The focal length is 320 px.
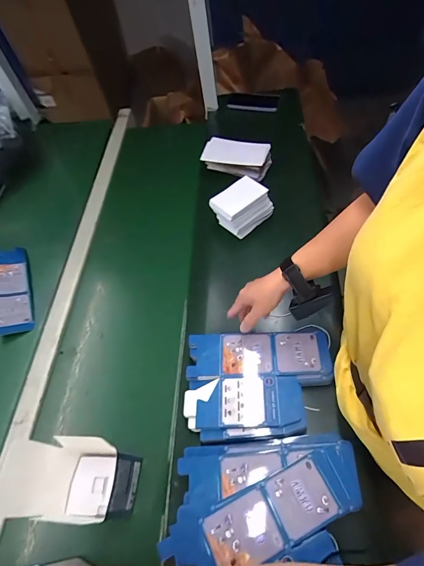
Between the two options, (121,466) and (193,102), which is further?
(193,102)

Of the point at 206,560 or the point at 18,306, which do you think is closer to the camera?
the point at 206,560

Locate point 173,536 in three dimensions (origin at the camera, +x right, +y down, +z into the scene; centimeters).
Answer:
(-4.6, 31.8, 38.4)

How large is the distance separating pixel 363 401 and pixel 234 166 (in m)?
0.632

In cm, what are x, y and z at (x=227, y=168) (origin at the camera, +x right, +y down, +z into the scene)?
(4.6, -28.4, 83.8)

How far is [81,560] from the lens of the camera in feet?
1.401

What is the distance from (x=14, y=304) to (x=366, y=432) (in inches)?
27.08

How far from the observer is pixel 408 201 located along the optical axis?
8.95 inches

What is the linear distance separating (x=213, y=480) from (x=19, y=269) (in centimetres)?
61.4

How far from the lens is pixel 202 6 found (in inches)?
37.80

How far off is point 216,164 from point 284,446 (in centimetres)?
66.0

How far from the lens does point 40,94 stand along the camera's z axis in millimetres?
1963

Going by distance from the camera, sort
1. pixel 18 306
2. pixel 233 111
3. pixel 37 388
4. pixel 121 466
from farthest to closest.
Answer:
pixel 233 111 > pixel 18 306 > pixel 37 388 > pixel 121 466

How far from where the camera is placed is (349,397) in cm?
37.9

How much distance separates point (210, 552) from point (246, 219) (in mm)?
582

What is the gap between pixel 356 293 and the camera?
276mm

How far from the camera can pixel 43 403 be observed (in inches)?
23.32

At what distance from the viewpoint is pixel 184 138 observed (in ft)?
3.177

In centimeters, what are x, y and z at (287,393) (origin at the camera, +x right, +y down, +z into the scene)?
(12.2, 17.8, 48.9)

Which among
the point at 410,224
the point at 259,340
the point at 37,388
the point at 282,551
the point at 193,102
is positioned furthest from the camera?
the point at 193,102

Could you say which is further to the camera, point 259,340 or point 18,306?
point 18,306

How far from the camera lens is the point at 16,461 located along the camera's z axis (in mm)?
531

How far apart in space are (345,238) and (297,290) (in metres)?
0.097
